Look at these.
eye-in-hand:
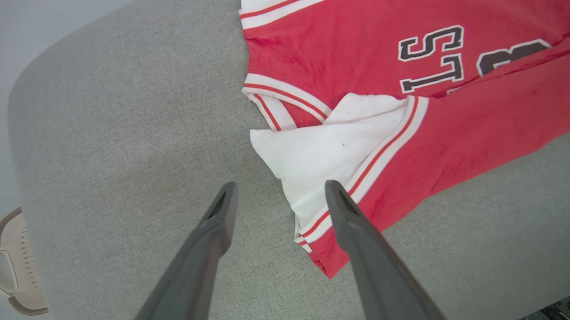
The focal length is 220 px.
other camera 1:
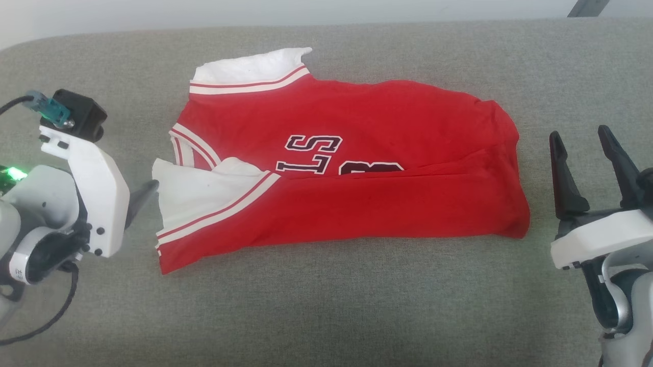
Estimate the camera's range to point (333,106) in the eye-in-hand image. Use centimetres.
It's about 20.8 centimetres away.
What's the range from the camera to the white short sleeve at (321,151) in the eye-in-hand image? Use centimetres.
19.8 centimetres from the camera.
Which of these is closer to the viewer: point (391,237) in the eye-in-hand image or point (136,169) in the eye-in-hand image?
Point (391,237) in the eye-in-hand image is nearer the lens.
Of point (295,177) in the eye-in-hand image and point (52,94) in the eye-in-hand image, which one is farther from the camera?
My answer is point (52,94) in the eye-in-hand image.
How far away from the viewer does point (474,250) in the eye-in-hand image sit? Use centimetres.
Roughly 18.5 centimetres.
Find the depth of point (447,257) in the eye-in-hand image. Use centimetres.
Point (447,257) in the eye-in-hand image sits about 18.7 centimetres away.
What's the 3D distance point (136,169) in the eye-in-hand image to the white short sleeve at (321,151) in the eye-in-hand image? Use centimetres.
roughly 19.4 centimetres
